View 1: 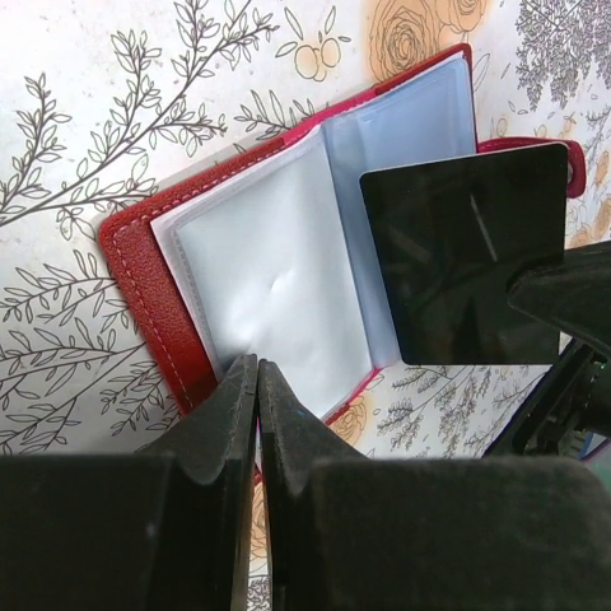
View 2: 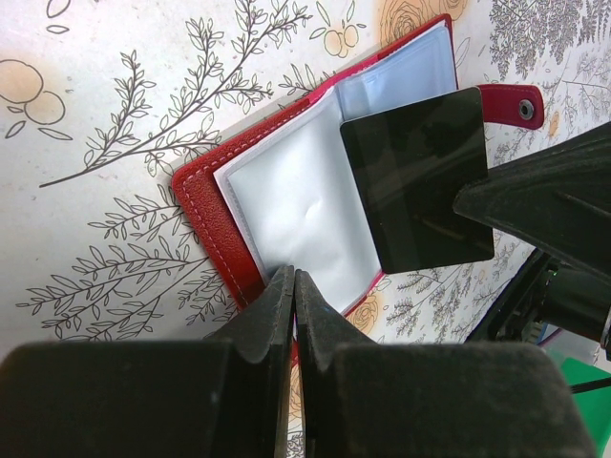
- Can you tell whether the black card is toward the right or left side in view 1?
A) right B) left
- A) right
